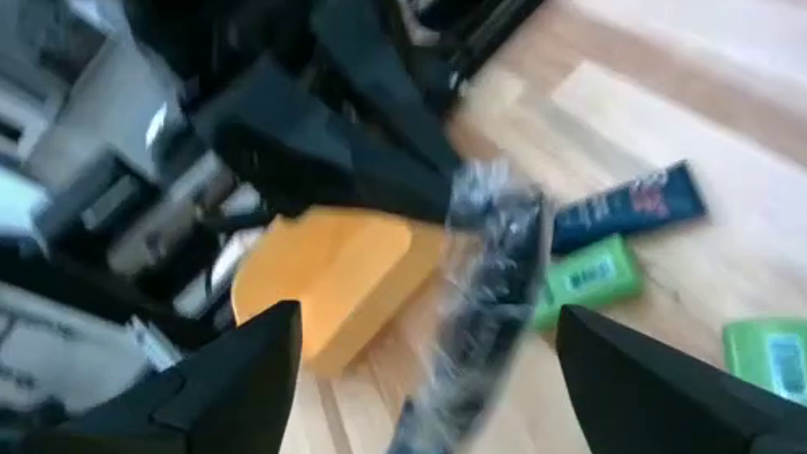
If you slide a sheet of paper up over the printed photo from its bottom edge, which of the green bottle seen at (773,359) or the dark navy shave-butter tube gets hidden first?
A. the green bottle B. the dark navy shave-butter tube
A.
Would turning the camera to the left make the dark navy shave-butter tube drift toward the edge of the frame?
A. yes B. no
A.
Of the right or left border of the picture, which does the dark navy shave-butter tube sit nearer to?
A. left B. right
B.
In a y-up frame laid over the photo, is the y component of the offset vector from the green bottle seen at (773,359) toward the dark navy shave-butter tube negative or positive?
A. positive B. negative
A.
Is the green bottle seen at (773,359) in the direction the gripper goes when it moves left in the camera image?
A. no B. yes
A.
